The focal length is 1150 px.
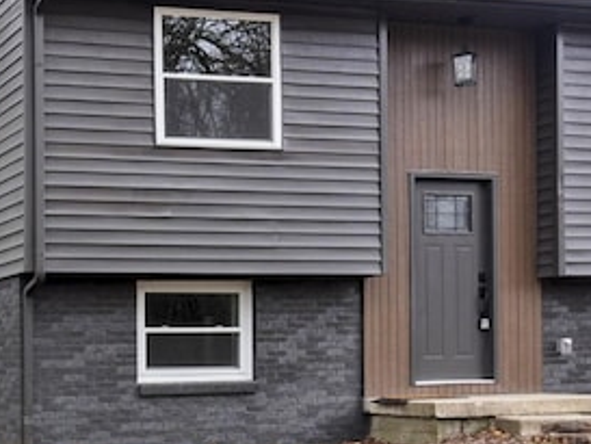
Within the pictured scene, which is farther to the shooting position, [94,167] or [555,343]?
[555,343]

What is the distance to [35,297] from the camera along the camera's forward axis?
415 inches

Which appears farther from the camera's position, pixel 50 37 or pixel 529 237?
pixel 529 237

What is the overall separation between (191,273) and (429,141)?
126 inches

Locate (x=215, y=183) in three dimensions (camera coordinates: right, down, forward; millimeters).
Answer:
(-769, -374, 11020)

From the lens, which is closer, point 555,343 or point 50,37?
point 50,37

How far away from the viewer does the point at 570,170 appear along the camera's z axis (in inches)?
496

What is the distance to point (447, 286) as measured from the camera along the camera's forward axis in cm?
1248

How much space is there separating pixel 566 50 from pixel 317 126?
302 centimetres

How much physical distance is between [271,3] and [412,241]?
2926 mm

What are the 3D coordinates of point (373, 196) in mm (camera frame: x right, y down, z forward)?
(764, -255, 11659)

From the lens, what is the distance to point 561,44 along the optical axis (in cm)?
1267

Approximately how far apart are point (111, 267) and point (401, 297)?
330 centimetres

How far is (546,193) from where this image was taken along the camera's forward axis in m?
12.7

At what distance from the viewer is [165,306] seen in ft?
36.8

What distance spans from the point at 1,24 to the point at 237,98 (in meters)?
2.44

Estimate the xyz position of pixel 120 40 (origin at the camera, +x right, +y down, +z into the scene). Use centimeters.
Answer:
(-166, -172, 1080)

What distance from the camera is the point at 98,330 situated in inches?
425

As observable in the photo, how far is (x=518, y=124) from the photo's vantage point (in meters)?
12.9

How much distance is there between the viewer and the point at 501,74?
12867 millimetres

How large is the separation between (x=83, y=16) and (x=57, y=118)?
1.01 metres
